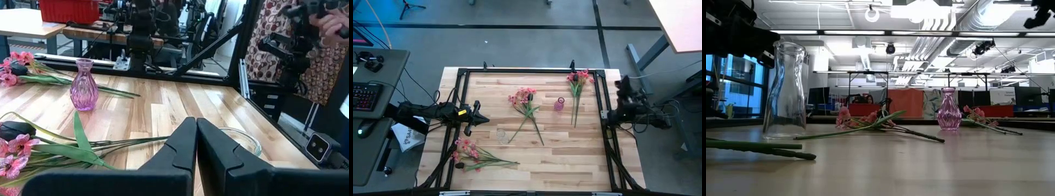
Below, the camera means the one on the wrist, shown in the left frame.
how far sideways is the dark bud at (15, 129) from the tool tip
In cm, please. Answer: left 24.6
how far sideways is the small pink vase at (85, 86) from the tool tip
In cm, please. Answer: left 21.7
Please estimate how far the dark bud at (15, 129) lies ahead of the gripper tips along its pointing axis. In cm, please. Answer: 16.8
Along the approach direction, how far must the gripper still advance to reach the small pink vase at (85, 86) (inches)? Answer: 13.5
